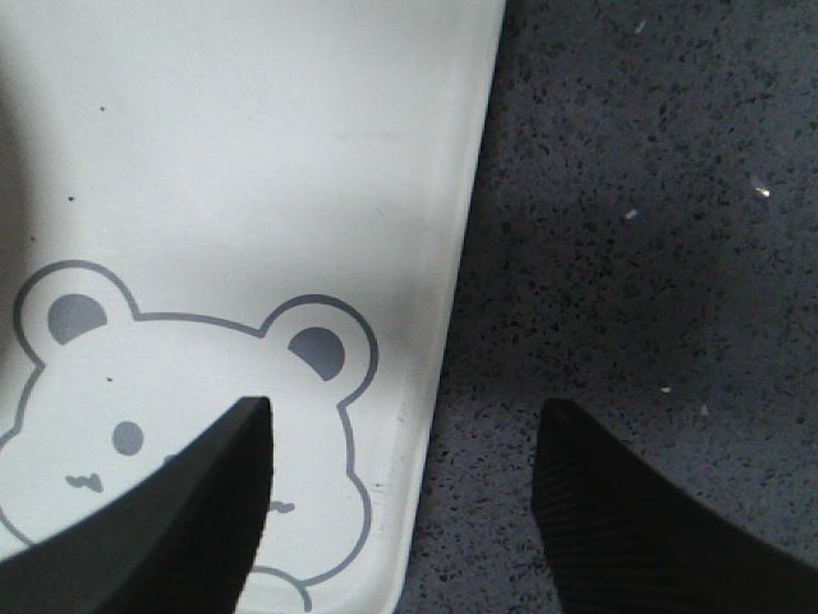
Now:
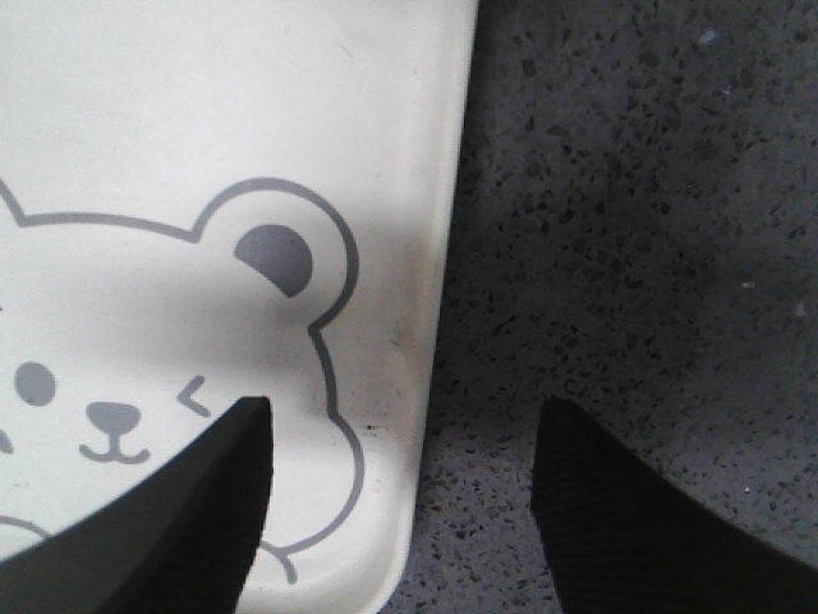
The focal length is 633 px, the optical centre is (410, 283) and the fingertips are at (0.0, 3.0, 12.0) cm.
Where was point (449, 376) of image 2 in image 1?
[440, 448]
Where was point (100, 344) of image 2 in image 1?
[181, 410]
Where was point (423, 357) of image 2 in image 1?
[423, 428]
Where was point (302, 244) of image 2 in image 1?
[338, 343]
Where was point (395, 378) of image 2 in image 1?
[399, 447]
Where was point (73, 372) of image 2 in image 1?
[158, 431]
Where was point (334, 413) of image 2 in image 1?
[351, 473]
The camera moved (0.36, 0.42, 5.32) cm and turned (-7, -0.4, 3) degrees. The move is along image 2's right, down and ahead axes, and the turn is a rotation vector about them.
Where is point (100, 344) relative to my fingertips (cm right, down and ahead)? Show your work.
Same point in image 1: (181, 410)
Lens distortion: small
With the camera's turn undone = (181, 410) rotated by (7, 0.4, -3) degrees = (195, 342)
Shift in x = 195 − 100 = 95 px
Pixels from centre = 195 − 410 = -215 px
Depth = (focal length × move right − pixels from centre × move ahead) ÷ shift = (633 × 0.36 − (-215) × 5.32) ÷ 95 = (227.88 − (-1143.8)) ÷ 95 = 1371.68 ÷ 95 = 14.4 cm
Right of the camera = (x − centre x) × depth ÷ focal length = (100 − 410) × 14.4 ÷ 633 = -7.1 cm
Down from the camera = (y − centre y) × depth ÷ focal length = (344 − 283) × 14.4 ÷ 633 = 1.4 cm
From the fingertips = (right, down, depth) − fingertips = (-7.1, 1.4, 14.4) − (0.0, 3.0, 12.0) = (-7.1, -1.6, 2.4) cm
Is that point where the fingertips would close? no
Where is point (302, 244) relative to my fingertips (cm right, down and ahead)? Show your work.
Same point in image 1: (338, 343)
Lens distortion: small
With the camera's turn undone = (338, 343) rotated by (7, 0.4, -3) degrees = (344, 269)
Shift in x = 344 − 302 = 42 px
Pixels from centre = 344 − 410 = -66 px
Depth = (focal length × move right − pixels from centre × move ahead) ÷ shift = (633 × 0.36 − (-66) × 5.32) ÷ 42 = (227.88 − (-351.12)) ÷ 42 = 579 ÷ 42 = 13.8 cm
Right of the camera = (x − centre x) × depth ÷ focal length = (302 − 410) × 13.8 ÷ 633 = -2.4 cm
Down from the camera = (y − centre y) × depth ÷ focal length = (244 − 283) × 13.8 ÷ 633 = -0.9 cm
From the fingertips = (right, down, depth) − fingertips = (-2.4, -0.9, 13.8) − (0.0, 3.0, 12.0) = (-2.4, -3.9, 1.8) cm
Is that point where the fingertips would close? no
